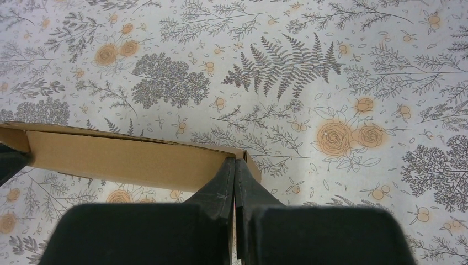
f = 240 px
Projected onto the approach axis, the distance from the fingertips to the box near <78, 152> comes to 2.8cm.
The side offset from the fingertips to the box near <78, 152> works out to 12.4cm left.
